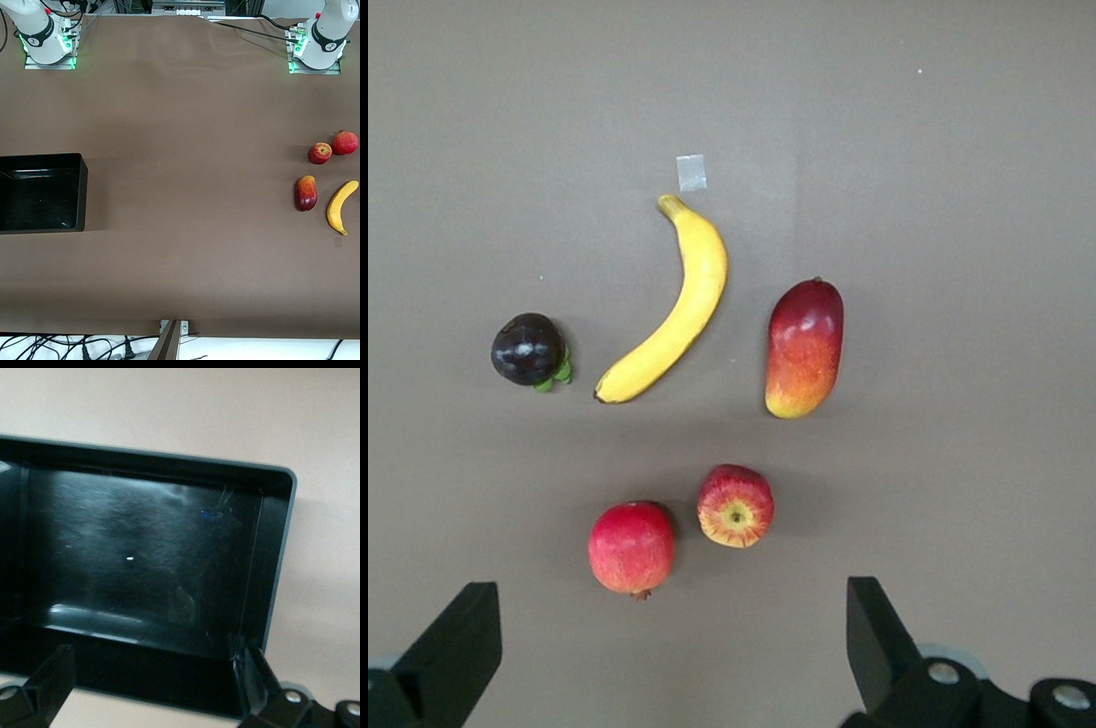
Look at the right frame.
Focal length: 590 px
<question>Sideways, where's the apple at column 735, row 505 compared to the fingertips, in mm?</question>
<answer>28 millimeters to the right or so.</answer>
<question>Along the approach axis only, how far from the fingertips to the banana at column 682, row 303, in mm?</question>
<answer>349 millimeters.</answer>
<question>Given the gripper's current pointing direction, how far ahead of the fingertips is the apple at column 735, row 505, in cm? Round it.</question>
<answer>Still 32 centimeters.</answer>
